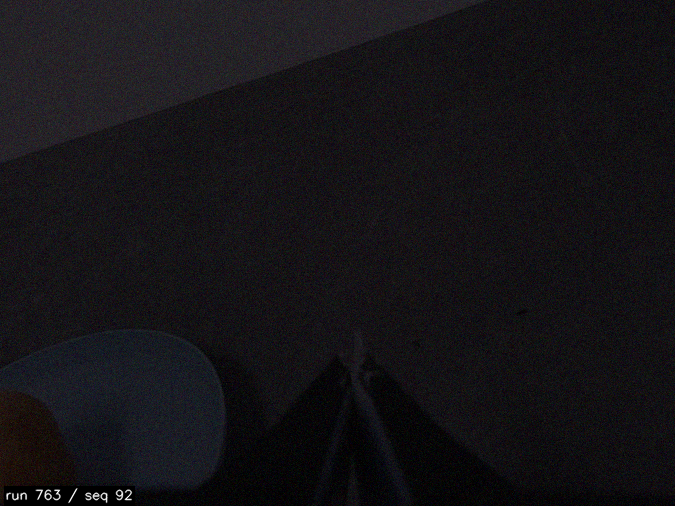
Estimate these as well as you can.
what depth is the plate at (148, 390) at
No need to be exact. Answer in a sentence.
From where the picture was taken, the plate at (148, 390) is about 34 cm away.
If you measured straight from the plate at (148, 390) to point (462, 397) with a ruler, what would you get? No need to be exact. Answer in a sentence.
The segment joining the plate at (148, 390) and point (462, 397) has a length of 17 cm.
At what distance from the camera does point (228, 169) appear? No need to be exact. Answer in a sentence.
The scene depth at point (228, 169) is 56 cm.
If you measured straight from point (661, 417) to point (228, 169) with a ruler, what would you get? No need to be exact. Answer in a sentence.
The actual distance between point (661, 417) and point (228, 169) is close to 41 cm.
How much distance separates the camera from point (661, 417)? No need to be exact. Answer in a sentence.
In camera coordinates, point (661, 417) has a depth of 24 cm.
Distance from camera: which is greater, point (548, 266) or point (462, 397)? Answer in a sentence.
Comparing how far point (548, 266) and point (462, 397) are from the camera, the farther is point (548, 266).
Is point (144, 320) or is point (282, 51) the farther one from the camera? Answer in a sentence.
Looking at point (144, 320) and point (282, 51), the one further back is point (282, 51).
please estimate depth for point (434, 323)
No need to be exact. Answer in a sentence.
The depth of point (434, 323) is 32 cm.
